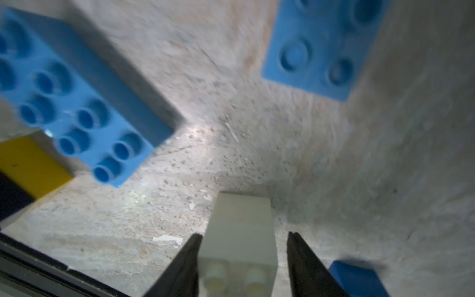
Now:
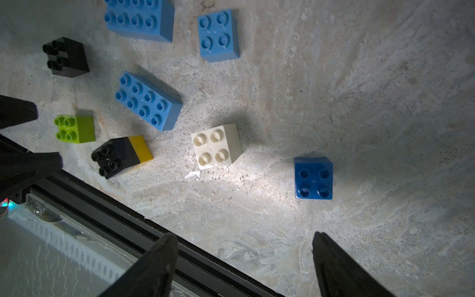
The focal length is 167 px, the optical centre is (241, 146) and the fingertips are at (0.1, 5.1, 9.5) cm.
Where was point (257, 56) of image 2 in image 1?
[359, 108]
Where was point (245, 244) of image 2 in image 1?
out of view
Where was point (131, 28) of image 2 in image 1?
out of view
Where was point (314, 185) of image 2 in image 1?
out of view
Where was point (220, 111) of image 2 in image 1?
[248, 172]
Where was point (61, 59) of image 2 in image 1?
out of view
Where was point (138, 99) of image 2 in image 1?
[59, 108]
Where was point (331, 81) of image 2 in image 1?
[444, 194]
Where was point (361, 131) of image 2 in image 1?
[432, 258]
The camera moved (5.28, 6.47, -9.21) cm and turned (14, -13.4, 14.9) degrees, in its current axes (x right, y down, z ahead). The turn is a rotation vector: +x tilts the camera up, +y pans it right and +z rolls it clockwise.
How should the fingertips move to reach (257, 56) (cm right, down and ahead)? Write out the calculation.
In image 1: (359, 108)
Lens distortion: small
Without the rotation = (359, 108) rotated by (-14, 13.4, -14.9) degrees = (409, 107)
Parallax in x = 409 - 257 = 152 px
Pixels from centre = 409 - 241 = 168 px
Depth = (focal length × move right - pixels from centre × move ahead) / parallax = (167 × 5.28 - 168 × (-9.21)) / 152 = (881.76 - (-1547.28)) / 152 = 2429.04 / 152 = 16.0 cm
Right of the camera ≈ 1.5 cm
Down from the camera ≈ -8.0 cm
Offset = (right, down, depth) - fingertips = (1.5, -8.0, 16.0) - (0.1, 5.1, 9.5) = (1.4, -13.1, 6.5) cm
Would the fingertips close on that exact spot? no
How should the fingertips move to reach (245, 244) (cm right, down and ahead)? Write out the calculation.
In image 1: out of view, so can't triangulate
Depth by eye ≈ 20.0 cm
Right of the camera ≈ 0.4 cm
Down from the camera ≈ 10.9 cm
Offset = (right, down, depth) - fingertips = (0.4, 10.9, 20.0) - (0.1, 5.1, 9.5) = (0.3, 5.8, 10.5) cm
Would the fingertips close on that exact spot? no
